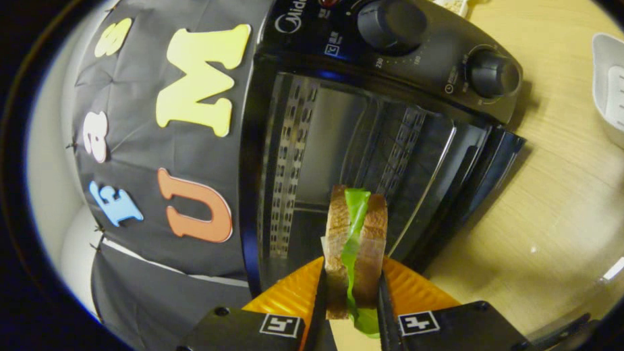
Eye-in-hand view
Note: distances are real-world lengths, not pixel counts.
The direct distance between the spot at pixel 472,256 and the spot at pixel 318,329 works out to 7 inches.
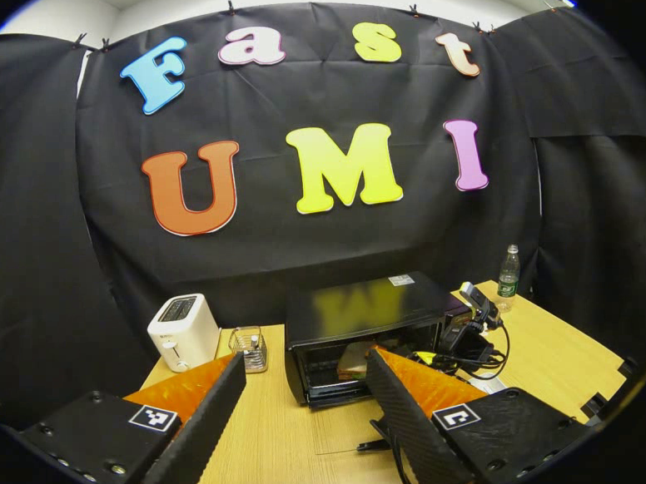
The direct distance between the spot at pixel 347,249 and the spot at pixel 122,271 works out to 28 inches.
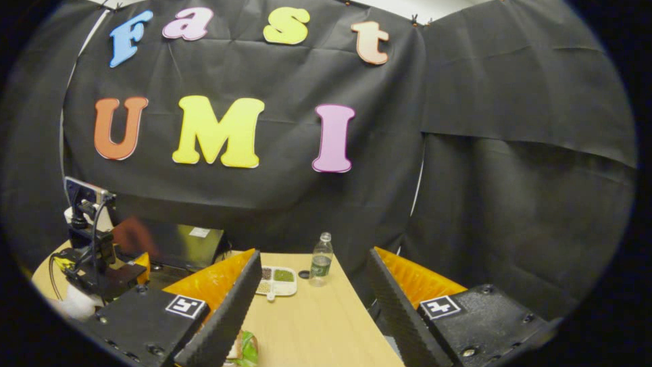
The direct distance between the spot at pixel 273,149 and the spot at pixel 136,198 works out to 23 inches.
